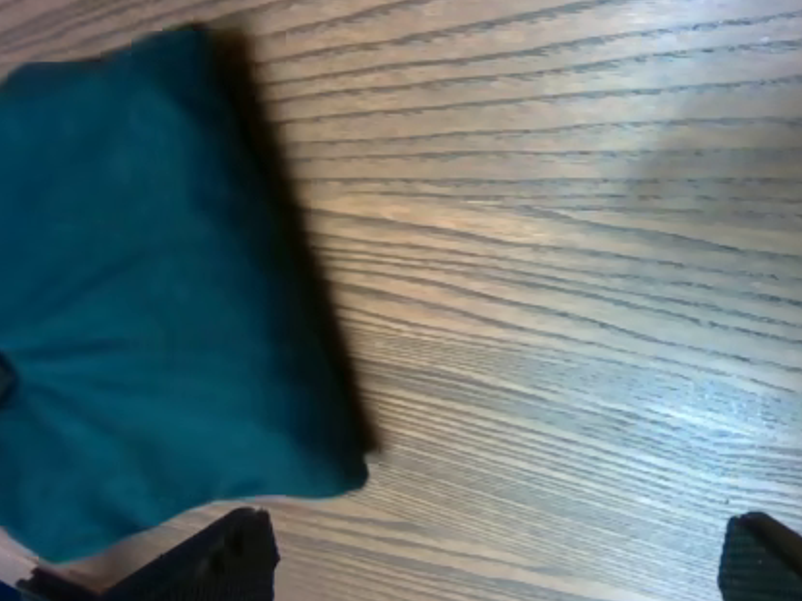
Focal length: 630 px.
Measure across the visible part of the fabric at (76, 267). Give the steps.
True size ≈ 19.8 cm
Edges: (8, 80), (168, 517)
Size in the image = sqrt((168 - 8)^2 + (517 - 80)^2) = 465 px
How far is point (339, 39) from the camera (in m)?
0.211
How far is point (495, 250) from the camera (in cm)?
22.0
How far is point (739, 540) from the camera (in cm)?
9.0
